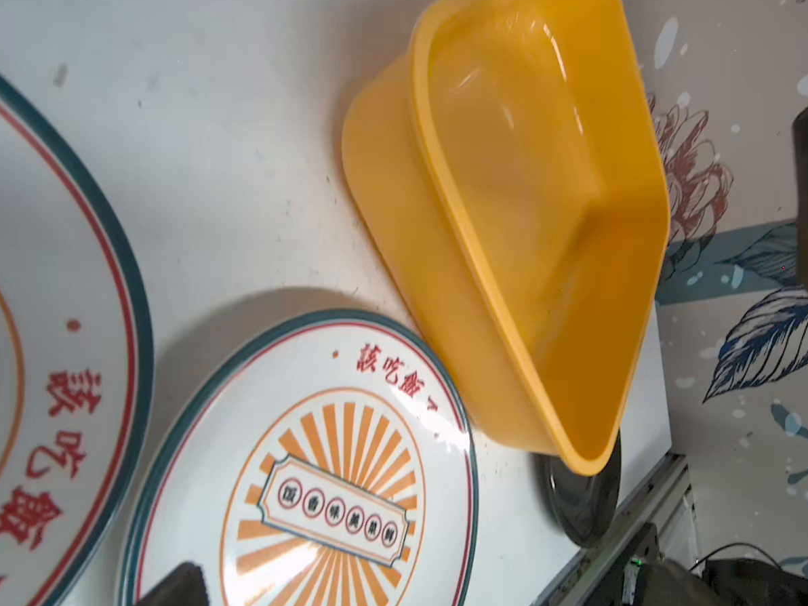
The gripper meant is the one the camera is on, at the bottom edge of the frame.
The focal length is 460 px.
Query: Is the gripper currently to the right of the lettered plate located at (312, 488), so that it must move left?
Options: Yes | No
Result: Yes
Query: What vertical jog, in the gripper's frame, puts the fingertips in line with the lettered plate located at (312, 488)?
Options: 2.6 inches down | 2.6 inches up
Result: 2.6 inches down
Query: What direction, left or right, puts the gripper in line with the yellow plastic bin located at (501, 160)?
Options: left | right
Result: right
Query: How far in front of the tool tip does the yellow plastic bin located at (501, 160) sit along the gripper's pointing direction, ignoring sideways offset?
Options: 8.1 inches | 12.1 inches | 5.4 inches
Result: 12.1 inches
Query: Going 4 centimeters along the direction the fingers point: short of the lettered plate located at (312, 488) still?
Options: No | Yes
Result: Yes
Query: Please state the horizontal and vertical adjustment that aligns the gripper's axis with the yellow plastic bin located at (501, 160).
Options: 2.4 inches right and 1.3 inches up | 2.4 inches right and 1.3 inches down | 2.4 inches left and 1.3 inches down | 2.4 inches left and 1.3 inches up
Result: 2.4 inches right and 1.3 inches up
